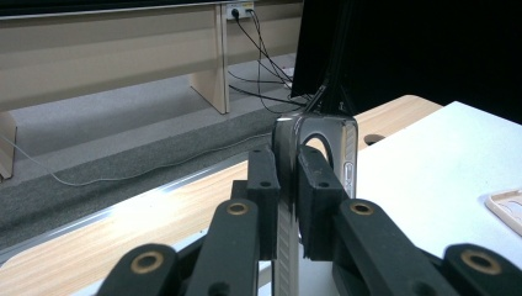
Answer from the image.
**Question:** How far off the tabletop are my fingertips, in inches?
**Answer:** 7.6 inches

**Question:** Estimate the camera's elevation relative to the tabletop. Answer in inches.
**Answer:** 10.4 inches

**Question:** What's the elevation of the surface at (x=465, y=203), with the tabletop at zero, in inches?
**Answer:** 0.0 inches

